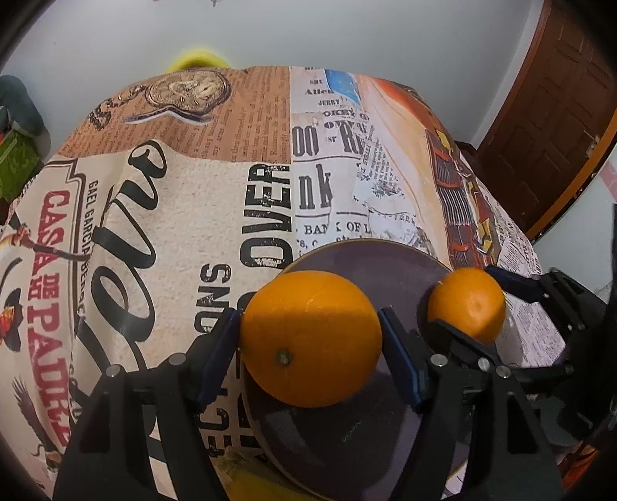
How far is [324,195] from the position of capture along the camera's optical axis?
8.96 inches

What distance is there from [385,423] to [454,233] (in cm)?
20.5

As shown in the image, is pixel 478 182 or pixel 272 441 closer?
pixel 272 441

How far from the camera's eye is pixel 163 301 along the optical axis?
14.5cm

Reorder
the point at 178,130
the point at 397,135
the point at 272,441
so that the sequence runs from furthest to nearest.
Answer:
1. the point at 397,135
2. the point at 178,130
3. the point at 272,441

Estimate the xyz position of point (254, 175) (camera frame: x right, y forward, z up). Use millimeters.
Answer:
(-54, 228, 75)

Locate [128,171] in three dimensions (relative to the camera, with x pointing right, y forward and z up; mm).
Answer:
(-167, 167, 73)

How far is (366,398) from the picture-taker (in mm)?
125

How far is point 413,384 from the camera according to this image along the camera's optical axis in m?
0.065

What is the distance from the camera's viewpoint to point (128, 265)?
14.3cm

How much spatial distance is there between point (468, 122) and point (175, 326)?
2200 mm

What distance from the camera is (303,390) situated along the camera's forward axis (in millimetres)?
95

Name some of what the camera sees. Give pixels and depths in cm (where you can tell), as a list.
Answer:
- dark plate (371,267): 17.7 cm
- brown door (559,115)
- busy printed cloth (184,217): 18.5 cm
- big orange (313,338): 9.2 cm

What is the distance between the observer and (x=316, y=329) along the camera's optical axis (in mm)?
93

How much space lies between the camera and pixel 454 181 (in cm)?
27.4

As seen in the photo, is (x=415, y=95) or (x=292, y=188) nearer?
(x=292, y=188)

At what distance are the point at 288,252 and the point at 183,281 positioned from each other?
0.085 meters

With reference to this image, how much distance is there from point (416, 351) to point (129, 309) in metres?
0.178
